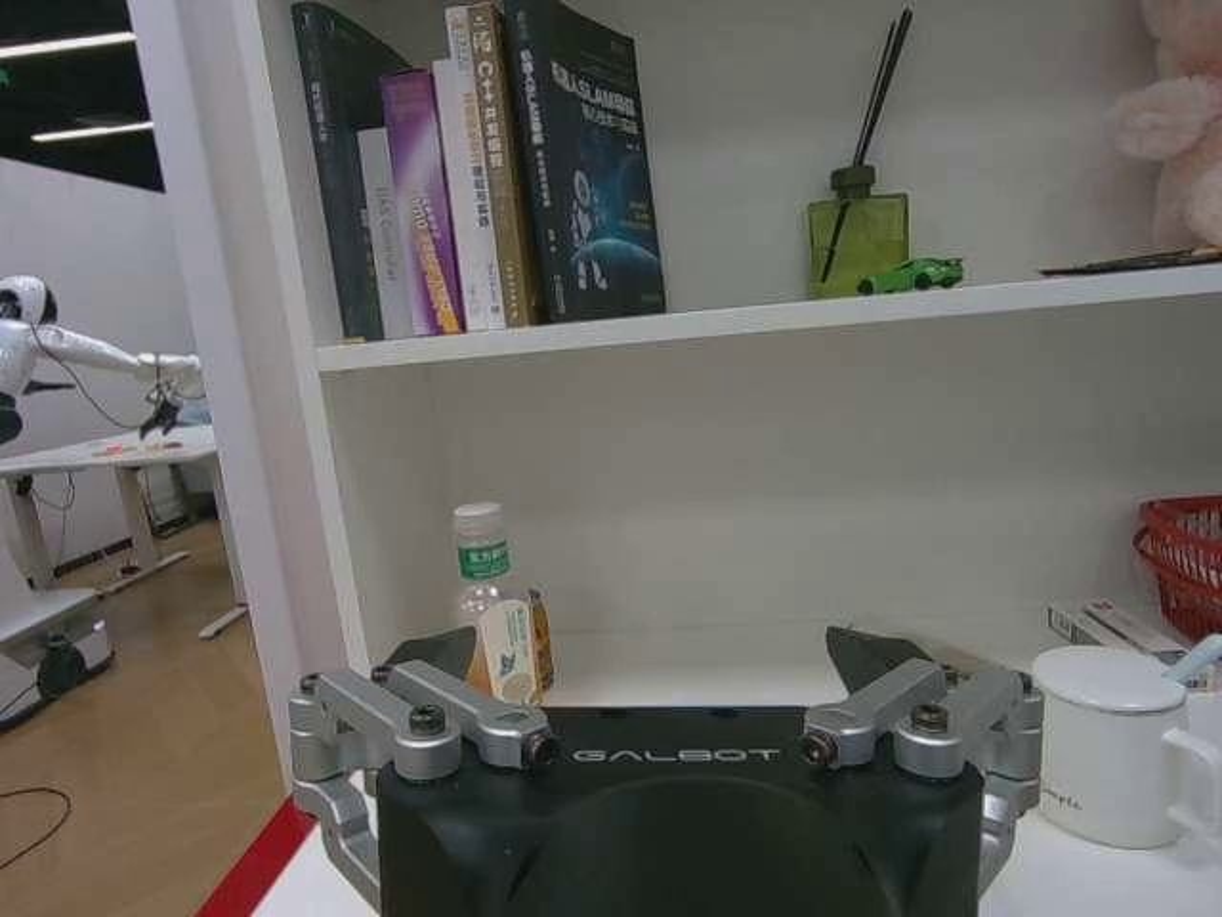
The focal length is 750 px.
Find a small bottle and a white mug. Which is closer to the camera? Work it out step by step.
Small bottle: pixel (867, 247), depth ~ 70.1 cm
White mug: pixel (1131, 778), depth ~ 44.7 cm
Comparison: 44.7 < 70.1
Answer: white mug
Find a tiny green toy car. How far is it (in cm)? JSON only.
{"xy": [923, 272], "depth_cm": 49.9}
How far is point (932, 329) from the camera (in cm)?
72.0
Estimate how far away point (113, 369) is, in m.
2.642
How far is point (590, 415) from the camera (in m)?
0.801
